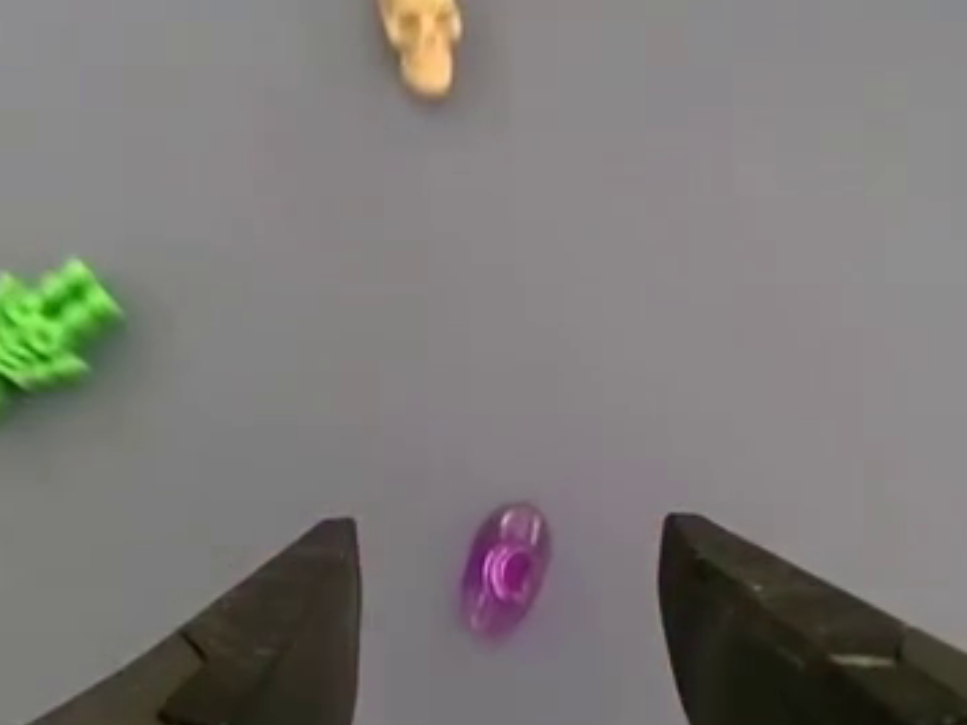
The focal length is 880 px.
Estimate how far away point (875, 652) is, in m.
0.07
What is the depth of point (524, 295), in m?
0.17
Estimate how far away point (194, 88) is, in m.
0.17
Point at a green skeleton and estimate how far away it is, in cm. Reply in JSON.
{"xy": [9, 336], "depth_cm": 14.8}
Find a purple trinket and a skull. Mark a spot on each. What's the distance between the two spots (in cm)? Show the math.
Purple trinket: pixel (505, 568), depth ≈ 15.7 cm
Skull: pixel (420, 14), depth ≈ 16.0 cm
Offset in the image plane ≈ 10.1 cm
Depth offset = 16.0 - 15.7 = 0.3 cm
Straight-line distance = sqrt(offset in the image plane^2 + depth offset^2) = sqrt(10.1^2 + 0.3^2) = 10.1 cm
